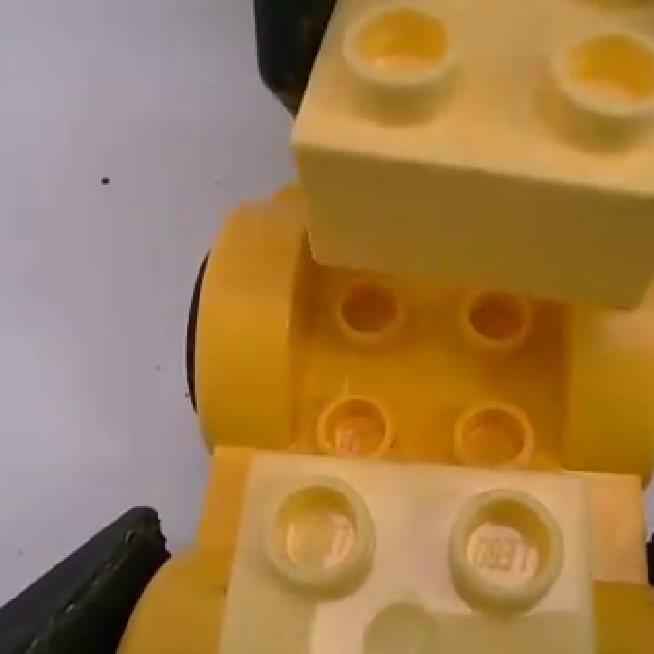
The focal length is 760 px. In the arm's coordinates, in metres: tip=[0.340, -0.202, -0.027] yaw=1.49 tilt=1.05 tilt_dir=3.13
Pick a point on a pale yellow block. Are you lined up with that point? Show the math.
Pale yellow block: pixel (407, 631)
Spot straight below the gripper: (400, 553)
Error right in the picture ≈ 0.004 m
Error up in the picture ≈ -0.014 m
Picture right, in the arm's axes = (cos(yaw), sin(yaw)) = (cos(1.49), sin(1.49)) = (0.081, 0.997)
Picture up, in the arm's axes = (-sin(yaw), cos(yaw)) = (-0.997, 0.081)
Move = error right · picture right + error up · picture up = 0.004 · (0.081, 0.997) + (-0.014) · (-0.997, 0.081) = (0.014, 0.003) m
Goal = tip + move = (0.340, -0.202) + (0.014, 0.003) = (0.354, -0.199) m
Length of the move = √(0.014² + 0.003²) = 0.014 m
Lined up (within 0.02 m)? 0.014 < 0.02, so yes
